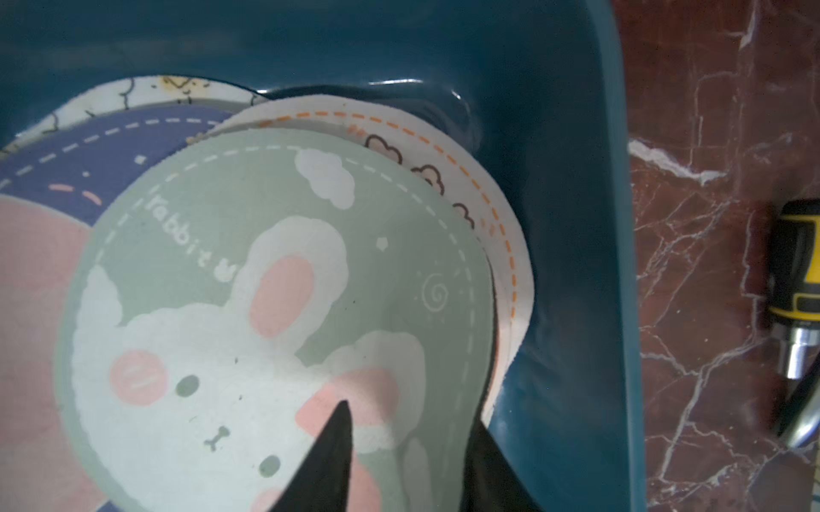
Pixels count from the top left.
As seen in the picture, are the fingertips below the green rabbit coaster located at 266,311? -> Yes.
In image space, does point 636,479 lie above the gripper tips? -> No.
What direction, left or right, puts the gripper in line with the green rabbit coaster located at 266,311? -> Left.
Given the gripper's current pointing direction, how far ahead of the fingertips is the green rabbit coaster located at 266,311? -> 3.3 cm.
